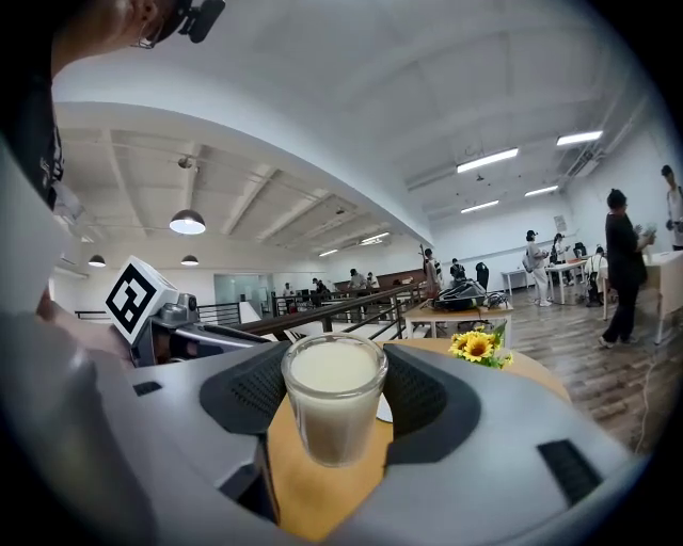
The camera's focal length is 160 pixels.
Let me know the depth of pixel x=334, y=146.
1559 mm
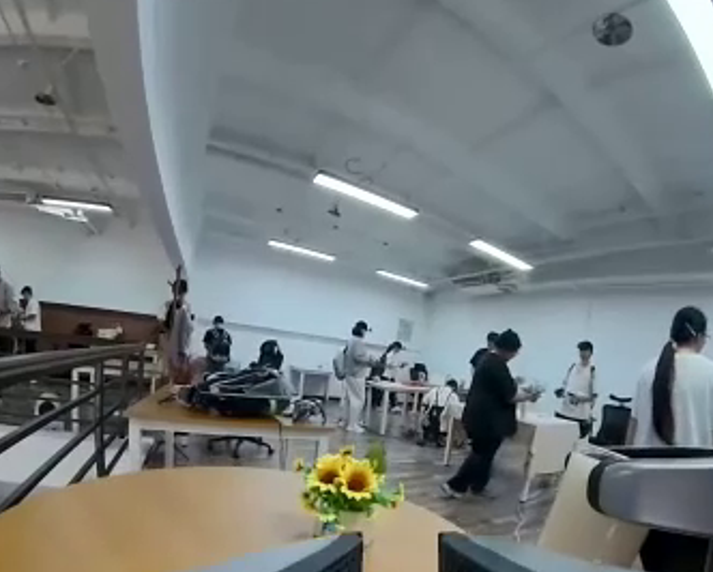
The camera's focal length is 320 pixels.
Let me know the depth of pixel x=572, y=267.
4865 mm
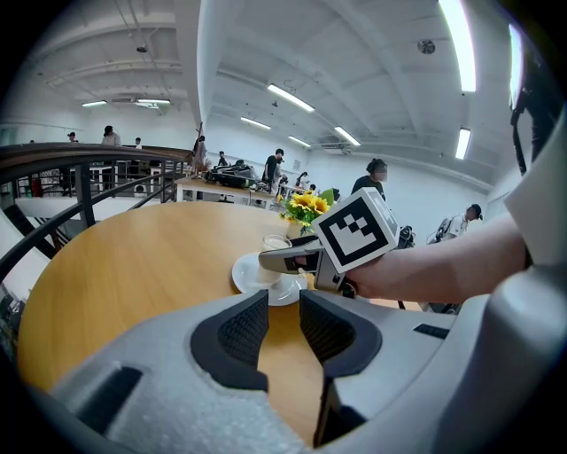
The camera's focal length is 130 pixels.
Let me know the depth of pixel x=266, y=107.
3944 mm
